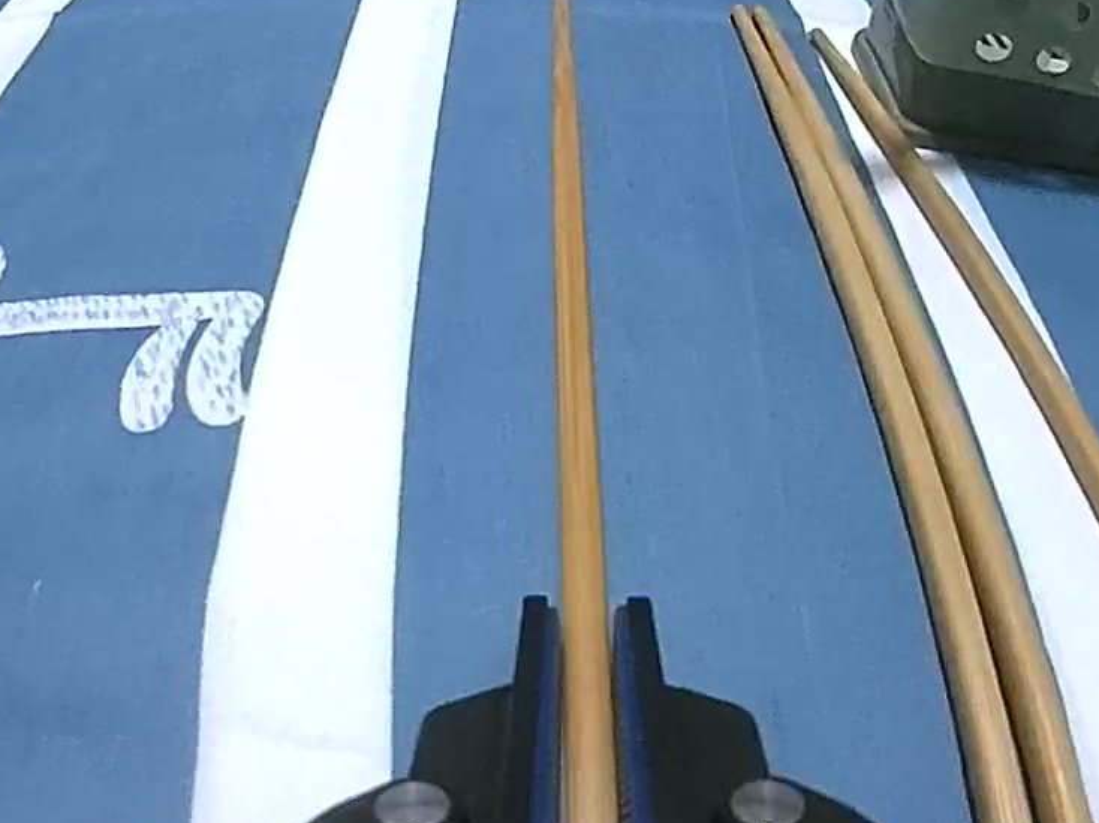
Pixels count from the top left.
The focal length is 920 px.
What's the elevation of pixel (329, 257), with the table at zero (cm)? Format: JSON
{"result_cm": 0.0}
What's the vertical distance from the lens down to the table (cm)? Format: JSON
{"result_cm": 12.5}
